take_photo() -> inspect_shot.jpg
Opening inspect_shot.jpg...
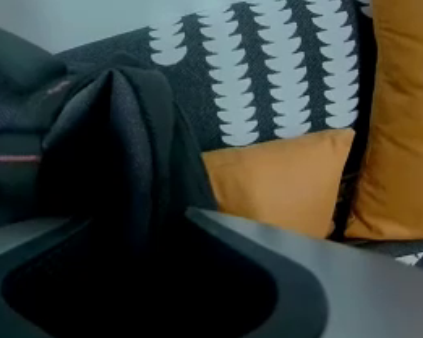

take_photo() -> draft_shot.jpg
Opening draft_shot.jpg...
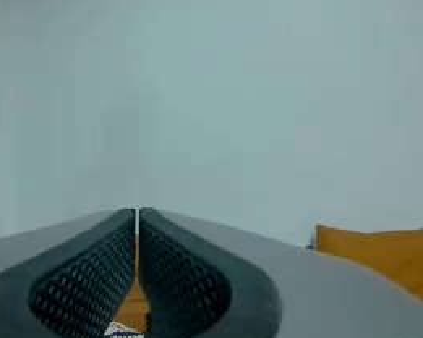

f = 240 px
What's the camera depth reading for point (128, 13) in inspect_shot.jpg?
10.7 inches
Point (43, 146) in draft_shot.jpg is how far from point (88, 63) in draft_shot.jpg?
20.6 inches
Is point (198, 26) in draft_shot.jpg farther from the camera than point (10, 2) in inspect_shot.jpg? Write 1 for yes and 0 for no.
1
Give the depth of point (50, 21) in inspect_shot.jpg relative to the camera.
10.4 inches
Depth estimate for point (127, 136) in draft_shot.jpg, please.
41.8 inches
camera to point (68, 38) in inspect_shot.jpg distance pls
11.3 inches
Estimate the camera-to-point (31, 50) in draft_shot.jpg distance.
40.3 inches
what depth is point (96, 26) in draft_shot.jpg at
38.6 inches
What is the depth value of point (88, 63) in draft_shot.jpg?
40.0 inches
